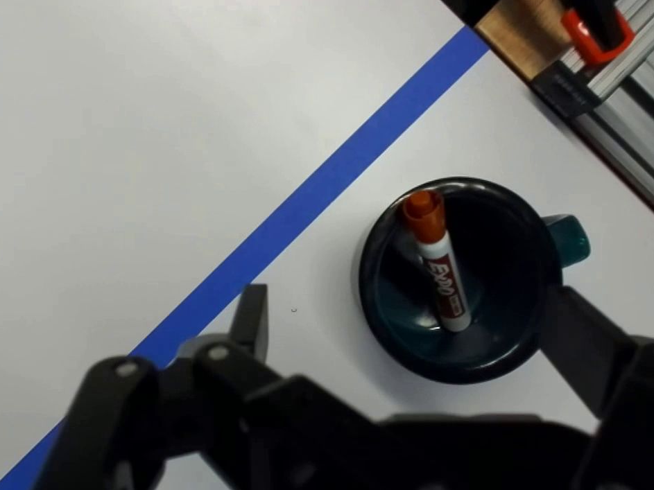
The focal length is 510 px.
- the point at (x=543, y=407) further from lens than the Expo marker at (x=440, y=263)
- Yes
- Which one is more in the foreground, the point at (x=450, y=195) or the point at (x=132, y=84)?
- The point at (x=450, y=195)
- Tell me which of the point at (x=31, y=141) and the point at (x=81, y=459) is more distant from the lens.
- The point at (x=31, y=141)
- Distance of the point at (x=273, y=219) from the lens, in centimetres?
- 35 cm
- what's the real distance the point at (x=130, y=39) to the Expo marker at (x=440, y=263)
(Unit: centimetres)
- 26 cm
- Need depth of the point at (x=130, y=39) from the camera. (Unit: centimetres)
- 35 cm
